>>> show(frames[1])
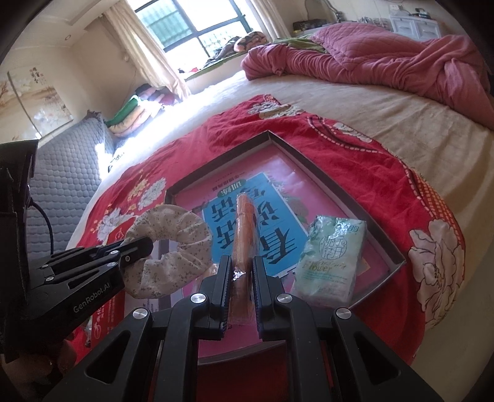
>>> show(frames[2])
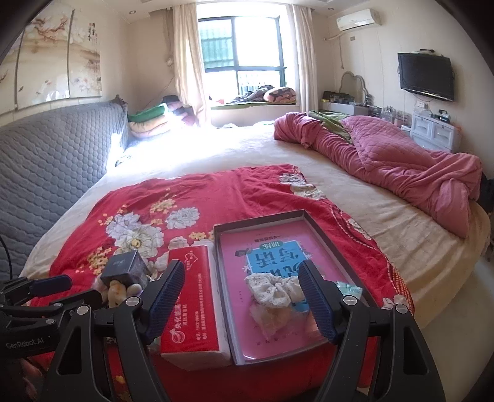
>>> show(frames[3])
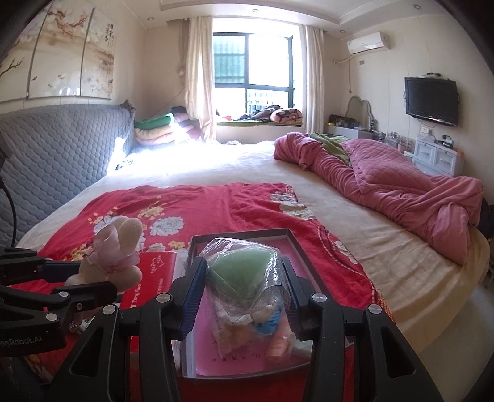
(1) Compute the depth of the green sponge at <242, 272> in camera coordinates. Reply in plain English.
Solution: Maybe 10.9 centimeters.
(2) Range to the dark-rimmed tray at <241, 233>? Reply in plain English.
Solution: Maybe 43.4 centimeters.
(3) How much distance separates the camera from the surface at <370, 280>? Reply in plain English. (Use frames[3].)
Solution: The depth is 29.9 centimeters.
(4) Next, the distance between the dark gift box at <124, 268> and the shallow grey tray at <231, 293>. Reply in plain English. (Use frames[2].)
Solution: Roughly 20.3 centimeters.
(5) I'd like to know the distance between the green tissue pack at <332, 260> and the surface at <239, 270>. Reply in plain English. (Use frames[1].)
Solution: Best guess: 7.5 centimeters.
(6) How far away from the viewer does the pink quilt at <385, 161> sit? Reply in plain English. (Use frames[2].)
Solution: Somewhere near 58.6 centimeters.
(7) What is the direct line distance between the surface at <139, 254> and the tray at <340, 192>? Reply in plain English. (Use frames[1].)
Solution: Roughly 20.7 centimeters in a straight line.
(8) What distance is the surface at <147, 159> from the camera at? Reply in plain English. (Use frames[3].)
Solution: About 140.0 centimeters from the camera.
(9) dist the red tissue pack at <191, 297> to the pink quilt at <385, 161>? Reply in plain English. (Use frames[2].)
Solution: It comes to 79.5 centimeters.
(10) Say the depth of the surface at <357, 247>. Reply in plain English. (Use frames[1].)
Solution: It's 13.2 centimeters away.
